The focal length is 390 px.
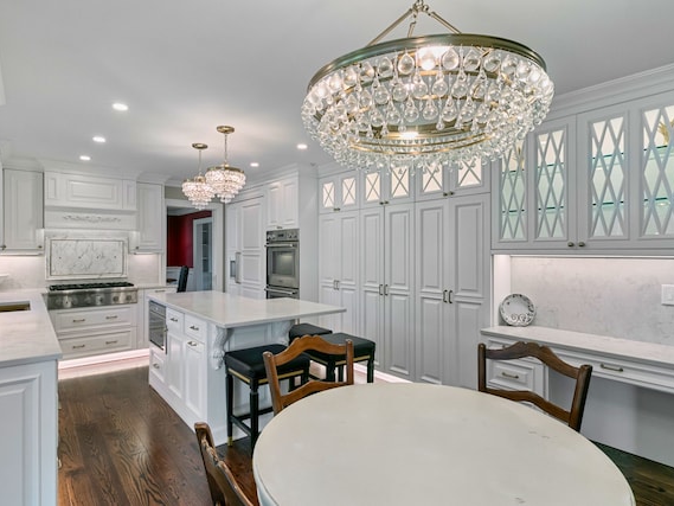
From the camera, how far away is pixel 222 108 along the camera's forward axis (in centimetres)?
303

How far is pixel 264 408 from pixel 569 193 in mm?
2669

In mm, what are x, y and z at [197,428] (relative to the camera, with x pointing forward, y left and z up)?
(803, 284, -357)

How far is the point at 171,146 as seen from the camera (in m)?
4.11

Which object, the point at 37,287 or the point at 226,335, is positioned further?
the point at 37,287

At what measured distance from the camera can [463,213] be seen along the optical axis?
3.37 meters

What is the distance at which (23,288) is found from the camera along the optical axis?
195 inches

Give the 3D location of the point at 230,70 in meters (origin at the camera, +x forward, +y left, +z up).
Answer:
(2.42, 0.65, 1.12)

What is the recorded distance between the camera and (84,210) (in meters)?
5.16

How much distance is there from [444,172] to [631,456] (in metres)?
2.47

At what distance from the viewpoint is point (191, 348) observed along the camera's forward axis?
10.1 feet

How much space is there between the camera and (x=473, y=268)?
10.8 ft

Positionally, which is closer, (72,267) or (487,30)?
(487,30)

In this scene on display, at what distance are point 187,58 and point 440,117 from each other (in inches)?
64.7

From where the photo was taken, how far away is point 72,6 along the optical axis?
1813 mm

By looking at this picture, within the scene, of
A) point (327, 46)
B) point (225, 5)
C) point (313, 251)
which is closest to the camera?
point (225, 5)

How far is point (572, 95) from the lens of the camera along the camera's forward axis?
106 inches

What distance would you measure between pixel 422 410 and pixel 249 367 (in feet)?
4.36

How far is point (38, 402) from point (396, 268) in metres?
2.97

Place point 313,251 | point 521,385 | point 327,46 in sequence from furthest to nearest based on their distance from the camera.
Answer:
1. point 313,251
2. point 521,385
3. point 327,46

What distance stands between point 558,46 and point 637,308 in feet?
5.81

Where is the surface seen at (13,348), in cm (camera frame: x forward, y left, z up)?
(172, 141, -42)

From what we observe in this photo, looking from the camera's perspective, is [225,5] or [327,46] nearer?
[225,5]
